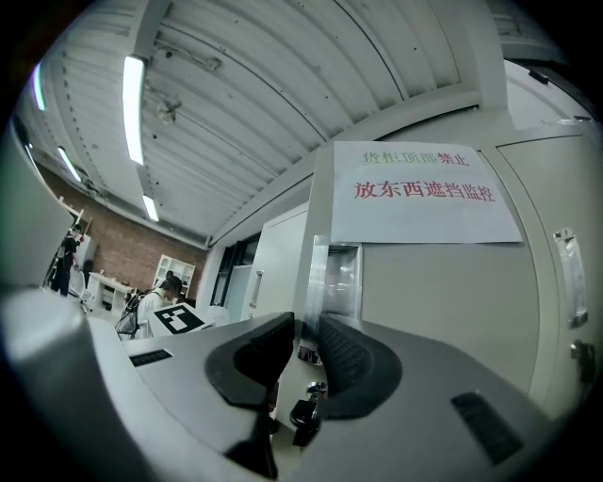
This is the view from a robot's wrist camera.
1. How far off is the spot at pixel 260,196 from whoever took this picture (feet)? Number only.
6.3
2. From where this photo was taken, how far away is the spot at pixel 274,269 (feet)? Number only.
1.1
3. Tell me the distance from the viewpoint to the spot at pixel 248,295. Measure in feet. Number only.
1.3
